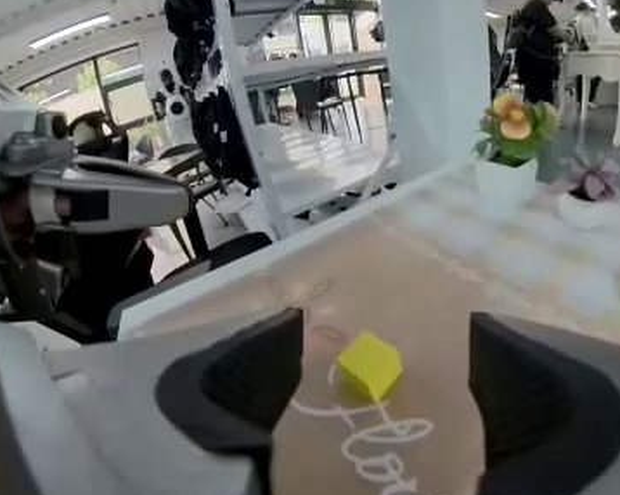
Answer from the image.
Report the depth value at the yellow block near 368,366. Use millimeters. Roughly 166 mm.
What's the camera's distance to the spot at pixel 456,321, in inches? Close to 7.6 in.
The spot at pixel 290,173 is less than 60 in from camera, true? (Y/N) Y
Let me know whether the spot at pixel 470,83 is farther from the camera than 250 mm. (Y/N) Y
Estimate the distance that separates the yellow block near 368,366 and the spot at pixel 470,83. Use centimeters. It's about 74.2 cm.
